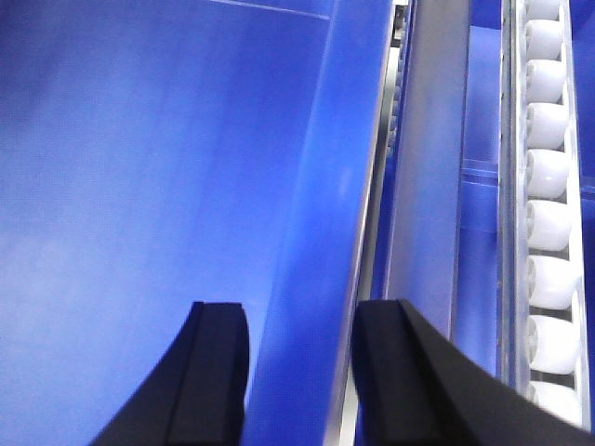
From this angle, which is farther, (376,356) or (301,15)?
(301,15)

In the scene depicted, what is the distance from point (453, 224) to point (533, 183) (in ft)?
0.318

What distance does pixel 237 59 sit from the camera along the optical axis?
0.998 ft

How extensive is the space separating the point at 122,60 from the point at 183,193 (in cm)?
10.6

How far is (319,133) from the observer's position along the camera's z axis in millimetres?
225

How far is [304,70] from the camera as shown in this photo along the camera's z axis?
301mm

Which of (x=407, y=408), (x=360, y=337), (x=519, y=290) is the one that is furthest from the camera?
(x=519, y=290)

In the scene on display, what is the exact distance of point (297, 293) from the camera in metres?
0.192

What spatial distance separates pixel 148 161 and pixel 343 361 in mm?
172

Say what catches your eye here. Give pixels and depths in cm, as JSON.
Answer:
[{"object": "white roller track", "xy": [548, 224], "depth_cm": 28.4}, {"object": "steel strip", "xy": [432, 158], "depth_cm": 25.2}]

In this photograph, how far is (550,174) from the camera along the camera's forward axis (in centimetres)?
29.9

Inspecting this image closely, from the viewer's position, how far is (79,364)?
240mm

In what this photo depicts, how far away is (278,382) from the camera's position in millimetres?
176

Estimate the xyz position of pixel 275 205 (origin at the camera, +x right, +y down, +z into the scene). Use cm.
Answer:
(-1.2, -0.1, 26.9)

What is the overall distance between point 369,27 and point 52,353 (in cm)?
24.1

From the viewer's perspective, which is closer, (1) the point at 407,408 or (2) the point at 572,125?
(1) the point at 407,408

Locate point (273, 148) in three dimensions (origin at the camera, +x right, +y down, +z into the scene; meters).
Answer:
(-0.014, -0.036, 0.282)

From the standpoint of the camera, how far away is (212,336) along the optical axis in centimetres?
9.7
